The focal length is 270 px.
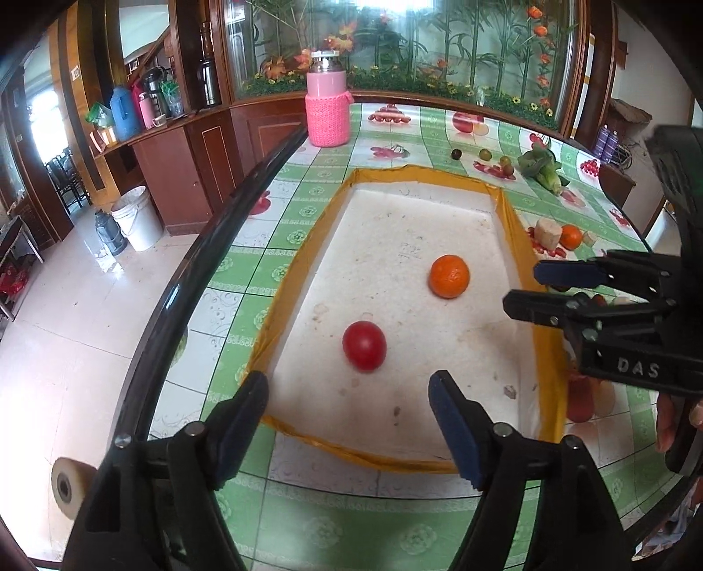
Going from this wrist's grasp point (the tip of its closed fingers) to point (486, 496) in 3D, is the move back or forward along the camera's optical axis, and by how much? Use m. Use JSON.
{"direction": "back", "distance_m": 0.083}

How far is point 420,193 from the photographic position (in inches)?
12.04

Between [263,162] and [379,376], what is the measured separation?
0.389m

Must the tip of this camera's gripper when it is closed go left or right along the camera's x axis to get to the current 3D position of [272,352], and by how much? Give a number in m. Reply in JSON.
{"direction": "left", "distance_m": 0.049}

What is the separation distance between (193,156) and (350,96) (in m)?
1.127

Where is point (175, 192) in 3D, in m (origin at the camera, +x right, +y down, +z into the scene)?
(-0.994, -0.640, 1.234)

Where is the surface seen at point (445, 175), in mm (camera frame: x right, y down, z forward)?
(116, -150, 279)

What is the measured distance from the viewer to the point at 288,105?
100.4 centimetres

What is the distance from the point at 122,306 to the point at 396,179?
5.272 ft

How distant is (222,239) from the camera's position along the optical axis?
0.868 feet

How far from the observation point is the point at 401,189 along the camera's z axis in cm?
30.9

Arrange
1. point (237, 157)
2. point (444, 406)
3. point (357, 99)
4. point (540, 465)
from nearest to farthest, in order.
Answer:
point (540, 465) → point (444, 406) → point (357, 99) → point (237, 157)

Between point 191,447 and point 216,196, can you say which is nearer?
point 191,447

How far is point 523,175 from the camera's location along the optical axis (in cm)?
40.4

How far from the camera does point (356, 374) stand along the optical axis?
0.179 m

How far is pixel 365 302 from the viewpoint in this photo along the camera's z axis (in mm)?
217

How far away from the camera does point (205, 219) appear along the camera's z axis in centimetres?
139.3

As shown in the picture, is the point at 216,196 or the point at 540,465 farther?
the point at 216,196

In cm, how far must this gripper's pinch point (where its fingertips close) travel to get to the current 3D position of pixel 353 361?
3.9

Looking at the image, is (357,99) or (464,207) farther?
(357,99)

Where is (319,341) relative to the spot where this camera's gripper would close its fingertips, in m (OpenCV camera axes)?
(-0.020, -0.006, 0.064)

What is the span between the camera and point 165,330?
192mm

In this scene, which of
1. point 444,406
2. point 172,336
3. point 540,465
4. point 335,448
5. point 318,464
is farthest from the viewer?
point 172,336

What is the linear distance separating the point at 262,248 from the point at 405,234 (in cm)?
14.7

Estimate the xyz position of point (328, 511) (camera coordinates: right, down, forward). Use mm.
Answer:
(-11, 124, 125)

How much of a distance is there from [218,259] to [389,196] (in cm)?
21.4

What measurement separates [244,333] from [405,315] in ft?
0.420
